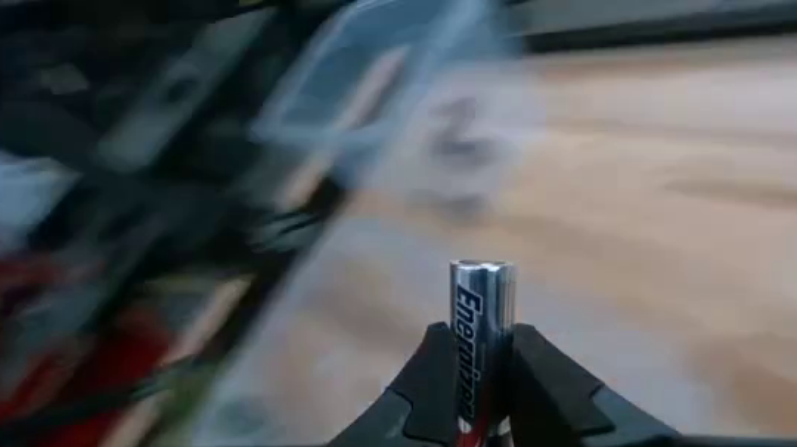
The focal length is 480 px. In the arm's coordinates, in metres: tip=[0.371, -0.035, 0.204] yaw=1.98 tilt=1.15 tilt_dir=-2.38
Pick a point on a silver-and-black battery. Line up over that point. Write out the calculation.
Silver-and-black battery: pixel (483, 316)
Spot straight below the gripper: (482, 348)
Gap right in the picture ≈ 0.008 m
Gap up in the picture ≈ -0.001 m
Picture right, in the arm's axes = (cos(yaw), sin(yaw)) = (cos(1.98), sin(1.98)) = (-0.398, 0.917)
Picture up, in the arm's axes = (-sin(yaw), cos(yaw)) = (-0.917, -0.398)
Move = gap right × picture right + gap up × picture up = 0.008 × (-0.398, 0.917) + (-0.001) × (-0.917, -0.398) = (-0.002, 0.008) m
New position = tip + move = (0.371, -0.035) + (-0.002, 0.008) = (0.369, -0.027) m
Length of the move = √((-0.002)² + 0.008²) = 0.008 m
Lined up before the move (within 0.02 m)? 0.008 < 0.02, so yes
